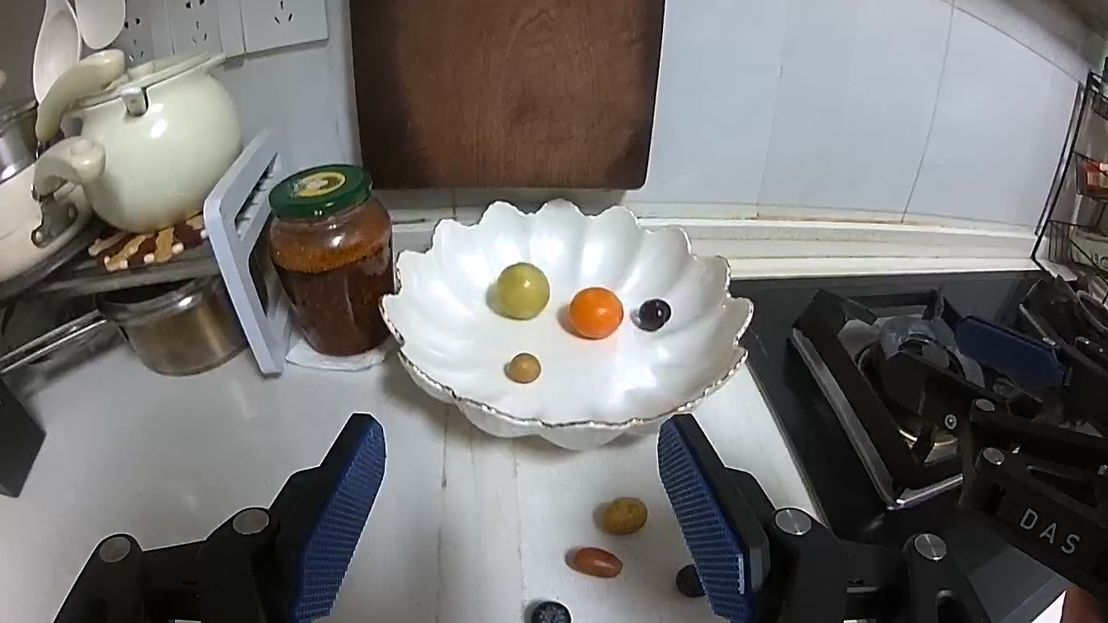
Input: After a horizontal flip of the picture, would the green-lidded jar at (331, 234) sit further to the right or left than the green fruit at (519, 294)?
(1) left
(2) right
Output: (2) right
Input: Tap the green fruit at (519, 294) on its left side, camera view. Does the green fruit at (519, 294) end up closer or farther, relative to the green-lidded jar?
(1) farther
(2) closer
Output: (1) farther
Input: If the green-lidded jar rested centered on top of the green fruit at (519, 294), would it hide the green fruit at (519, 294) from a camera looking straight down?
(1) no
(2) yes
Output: (2) yes
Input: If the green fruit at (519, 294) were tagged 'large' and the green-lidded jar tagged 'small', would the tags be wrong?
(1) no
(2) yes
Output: (2) yes
